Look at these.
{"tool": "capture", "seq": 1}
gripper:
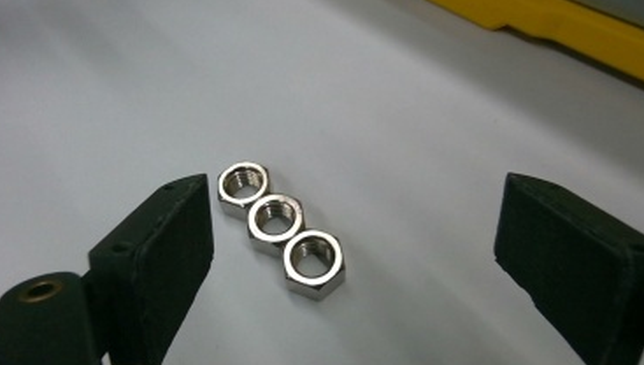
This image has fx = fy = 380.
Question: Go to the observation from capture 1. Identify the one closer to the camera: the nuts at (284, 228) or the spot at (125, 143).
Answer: nuts at (284, 228)

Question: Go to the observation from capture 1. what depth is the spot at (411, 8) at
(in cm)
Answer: 23.3

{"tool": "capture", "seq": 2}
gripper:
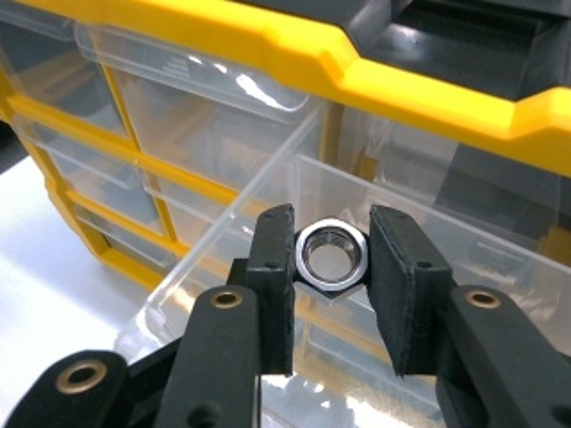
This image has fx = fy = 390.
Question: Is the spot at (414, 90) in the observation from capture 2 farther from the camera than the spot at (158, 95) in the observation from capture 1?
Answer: no

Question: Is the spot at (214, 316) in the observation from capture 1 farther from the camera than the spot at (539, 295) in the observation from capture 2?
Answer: yes

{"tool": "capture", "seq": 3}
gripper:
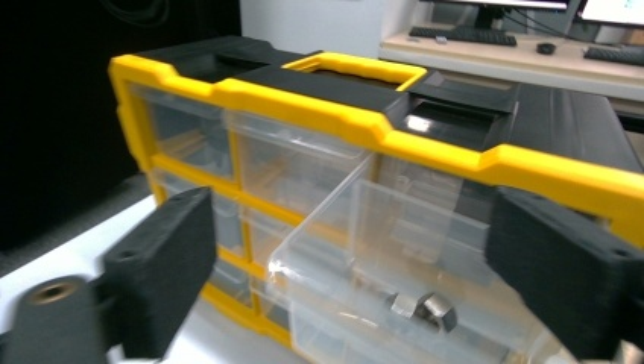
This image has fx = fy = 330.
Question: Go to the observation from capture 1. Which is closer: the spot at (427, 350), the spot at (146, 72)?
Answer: spot at (427, 350)

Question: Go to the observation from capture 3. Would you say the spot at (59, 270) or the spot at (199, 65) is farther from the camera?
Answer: spot at (59, 270)

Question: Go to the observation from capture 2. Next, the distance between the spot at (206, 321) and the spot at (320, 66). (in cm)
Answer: 9.1

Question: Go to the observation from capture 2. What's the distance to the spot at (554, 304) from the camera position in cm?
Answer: 10.8

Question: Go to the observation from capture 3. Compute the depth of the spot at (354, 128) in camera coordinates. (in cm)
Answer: 19.6

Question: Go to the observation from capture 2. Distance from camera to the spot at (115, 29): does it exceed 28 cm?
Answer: no

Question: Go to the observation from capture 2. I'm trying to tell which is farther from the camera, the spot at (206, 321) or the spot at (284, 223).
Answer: spot at (284, 223)

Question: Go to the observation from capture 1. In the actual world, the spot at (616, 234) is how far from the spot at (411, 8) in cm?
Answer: 20.2

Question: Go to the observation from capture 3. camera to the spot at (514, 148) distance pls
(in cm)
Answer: 16.8

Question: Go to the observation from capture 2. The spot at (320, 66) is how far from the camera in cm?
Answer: 12.3

